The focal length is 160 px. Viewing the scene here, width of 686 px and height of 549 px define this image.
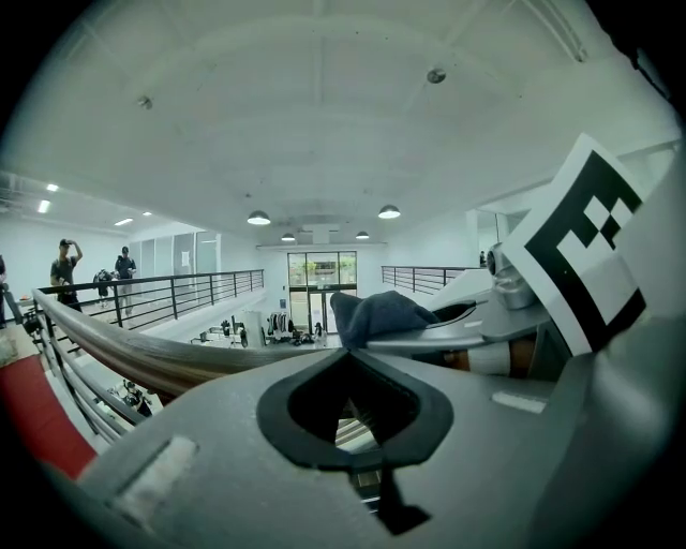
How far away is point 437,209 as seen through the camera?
11.445 feet

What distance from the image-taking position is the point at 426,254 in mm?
4495

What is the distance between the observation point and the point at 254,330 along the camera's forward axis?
6.668m

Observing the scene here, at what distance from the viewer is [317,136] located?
2534 mm

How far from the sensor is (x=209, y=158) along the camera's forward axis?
2326 millimetres

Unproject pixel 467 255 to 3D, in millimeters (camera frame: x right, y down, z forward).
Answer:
(2613, -313, 2986)

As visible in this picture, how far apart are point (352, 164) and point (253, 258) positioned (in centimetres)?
550.6

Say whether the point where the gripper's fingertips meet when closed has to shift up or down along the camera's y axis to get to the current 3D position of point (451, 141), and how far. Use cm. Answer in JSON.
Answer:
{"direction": "up", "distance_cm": 268.3}

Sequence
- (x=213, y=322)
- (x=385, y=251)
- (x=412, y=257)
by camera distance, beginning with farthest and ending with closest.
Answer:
(x=385, y=251) → (x=412, y=257) → (x=213, y=322)

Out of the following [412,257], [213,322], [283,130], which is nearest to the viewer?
[283,130]

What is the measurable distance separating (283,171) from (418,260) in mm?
4585

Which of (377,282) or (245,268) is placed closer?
(245,268)

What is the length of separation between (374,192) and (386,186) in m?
0.439

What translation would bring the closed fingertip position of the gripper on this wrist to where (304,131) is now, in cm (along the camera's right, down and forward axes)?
(-74.1, -258.2, 226.3)

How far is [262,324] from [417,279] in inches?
274.24

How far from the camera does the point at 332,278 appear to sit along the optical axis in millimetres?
7948

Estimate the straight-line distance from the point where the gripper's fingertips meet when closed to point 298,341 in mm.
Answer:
8008

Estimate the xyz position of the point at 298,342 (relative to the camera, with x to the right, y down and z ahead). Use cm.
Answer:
(-216.8, 335.3, 701.2)

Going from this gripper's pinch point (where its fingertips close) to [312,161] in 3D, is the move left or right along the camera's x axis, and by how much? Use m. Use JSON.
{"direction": "left", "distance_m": 0.746}

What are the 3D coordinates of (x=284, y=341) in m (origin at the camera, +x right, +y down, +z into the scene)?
(-2.880, 3.381, 7.085)

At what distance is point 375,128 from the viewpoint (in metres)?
2.358

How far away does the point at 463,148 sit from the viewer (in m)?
2.222

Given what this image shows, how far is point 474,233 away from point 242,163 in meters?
5.255

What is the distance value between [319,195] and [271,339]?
260.06 inches

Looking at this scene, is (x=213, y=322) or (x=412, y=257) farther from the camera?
(x=412, y=257)

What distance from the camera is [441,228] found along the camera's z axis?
3.727 meters

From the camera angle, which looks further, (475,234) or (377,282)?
(377,282)
